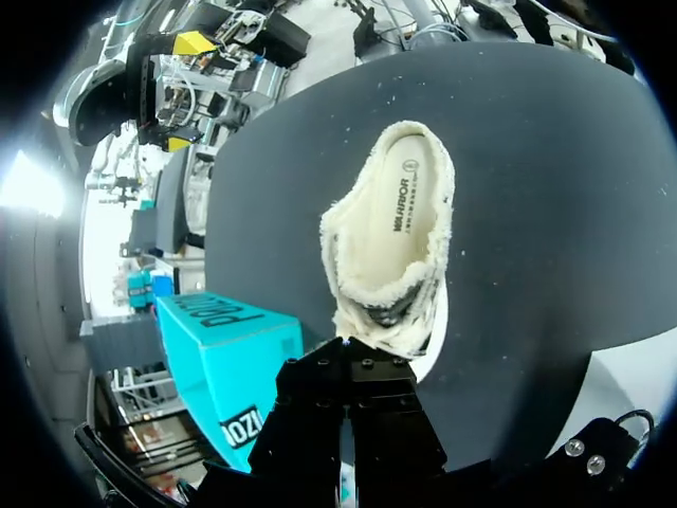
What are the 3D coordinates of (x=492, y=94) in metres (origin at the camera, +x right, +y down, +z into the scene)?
(0.164, -0.184, 0.155)

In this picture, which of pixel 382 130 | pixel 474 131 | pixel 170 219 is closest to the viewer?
pixel 474 131

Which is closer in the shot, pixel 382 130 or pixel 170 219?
pixel 382 130

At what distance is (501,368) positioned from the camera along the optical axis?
16.6 cm

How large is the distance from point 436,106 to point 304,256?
26.2cm

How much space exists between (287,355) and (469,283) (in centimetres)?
24.9

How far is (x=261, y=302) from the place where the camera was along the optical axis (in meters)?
0.38

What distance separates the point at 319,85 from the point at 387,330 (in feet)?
1.28

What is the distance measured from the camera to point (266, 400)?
9.75 inches

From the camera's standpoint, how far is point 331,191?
0.28 m

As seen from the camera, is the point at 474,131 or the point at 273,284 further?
the point at 273,284

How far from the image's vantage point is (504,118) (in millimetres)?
154

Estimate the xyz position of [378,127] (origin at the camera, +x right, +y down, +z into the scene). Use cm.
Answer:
(4.1, -16.4, 24.0)

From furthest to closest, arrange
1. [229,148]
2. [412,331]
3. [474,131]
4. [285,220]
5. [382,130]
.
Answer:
[229,148]
[285,220]
[382,130]
[474,131]
[412,331]

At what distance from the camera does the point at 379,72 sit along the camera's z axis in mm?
234

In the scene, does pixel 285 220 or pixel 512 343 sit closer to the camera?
pixel 512 343

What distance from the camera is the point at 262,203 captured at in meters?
0.37

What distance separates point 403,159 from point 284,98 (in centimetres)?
191.2

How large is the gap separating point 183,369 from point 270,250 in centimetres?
46.6

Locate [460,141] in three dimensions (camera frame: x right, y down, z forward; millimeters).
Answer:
(121, -124, 187)

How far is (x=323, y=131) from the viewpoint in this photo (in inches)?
11.43

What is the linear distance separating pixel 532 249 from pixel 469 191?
3.34 inches

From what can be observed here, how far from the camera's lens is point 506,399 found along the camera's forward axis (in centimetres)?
15.7
